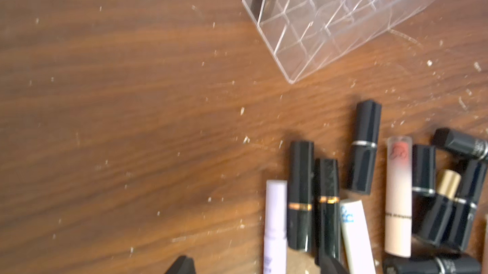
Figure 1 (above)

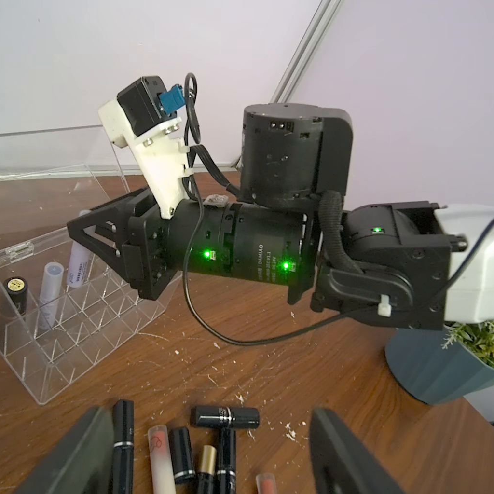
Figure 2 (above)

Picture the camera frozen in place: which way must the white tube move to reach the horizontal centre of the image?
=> right
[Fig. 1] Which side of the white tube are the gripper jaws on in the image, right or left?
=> left
